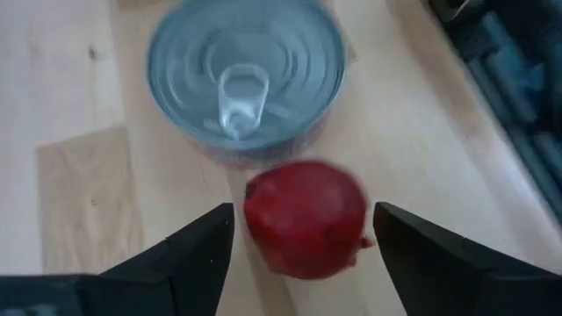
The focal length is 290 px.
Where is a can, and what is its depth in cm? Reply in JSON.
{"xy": [277, 35], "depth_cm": 13.1}
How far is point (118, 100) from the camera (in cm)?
15.3
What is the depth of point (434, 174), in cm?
14.3
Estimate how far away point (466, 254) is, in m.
0.065
